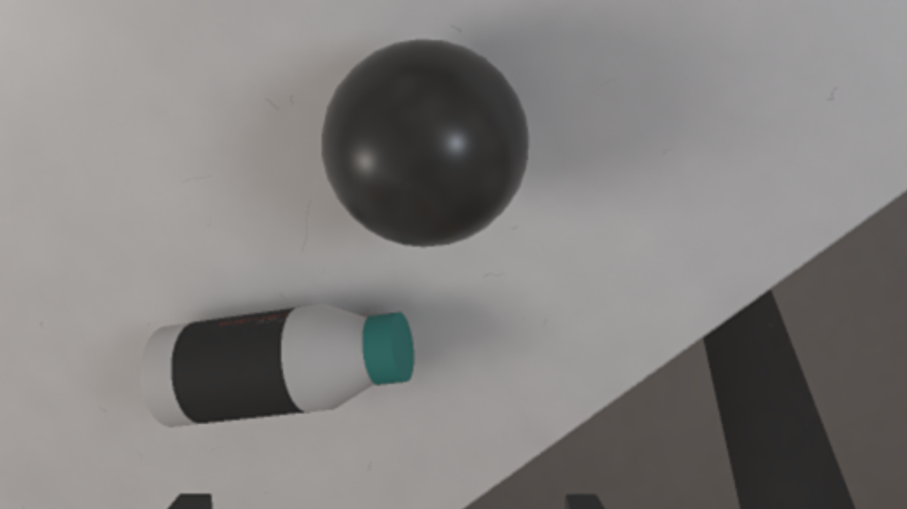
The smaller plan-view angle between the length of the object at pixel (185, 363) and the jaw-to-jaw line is 14 degrees.
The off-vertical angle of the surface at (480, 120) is 39 degrees.
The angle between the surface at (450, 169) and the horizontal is 23 degrees.
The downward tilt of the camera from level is 60 degrees.
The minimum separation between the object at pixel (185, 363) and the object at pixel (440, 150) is 2.0 in.
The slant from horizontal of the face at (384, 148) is 22 degrees.
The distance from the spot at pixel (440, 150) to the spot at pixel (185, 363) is 6.6 in.
